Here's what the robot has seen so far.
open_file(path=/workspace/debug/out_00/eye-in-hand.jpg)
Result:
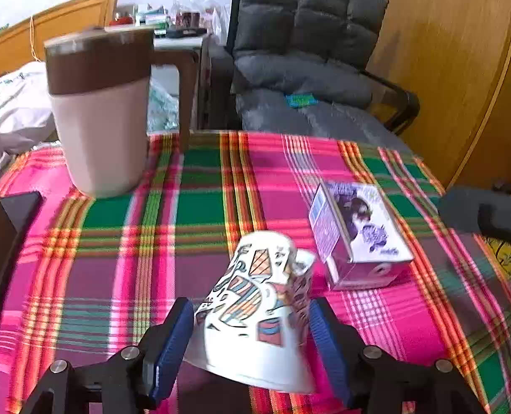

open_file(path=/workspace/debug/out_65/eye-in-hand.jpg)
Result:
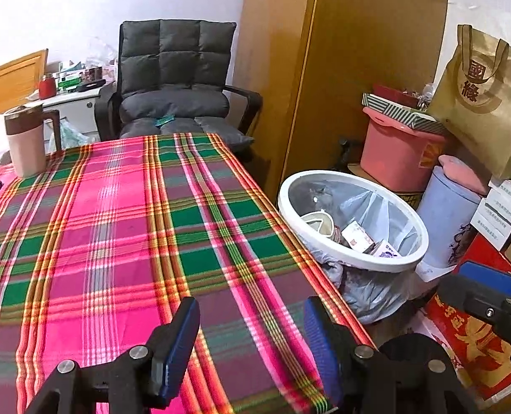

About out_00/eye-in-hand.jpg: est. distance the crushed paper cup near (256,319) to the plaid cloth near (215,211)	11.0 cm
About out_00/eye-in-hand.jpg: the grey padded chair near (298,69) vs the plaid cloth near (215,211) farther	the grey padded chair
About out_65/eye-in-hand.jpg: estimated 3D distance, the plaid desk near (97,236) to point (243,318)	18.9 cm
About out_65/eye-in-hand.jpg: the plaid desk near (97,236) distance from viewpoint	25.2 cm
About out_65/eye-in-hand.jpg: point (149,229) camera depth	27.3 cm
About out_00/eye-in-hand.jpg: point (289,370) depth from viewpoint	8.9 cm
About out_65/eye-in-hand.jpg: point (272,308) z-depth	20.7 cm
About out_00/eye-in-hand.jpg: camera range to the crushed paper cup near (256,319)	9.9 cm
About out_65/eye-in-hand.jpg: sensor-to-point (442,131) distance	55.8 cm
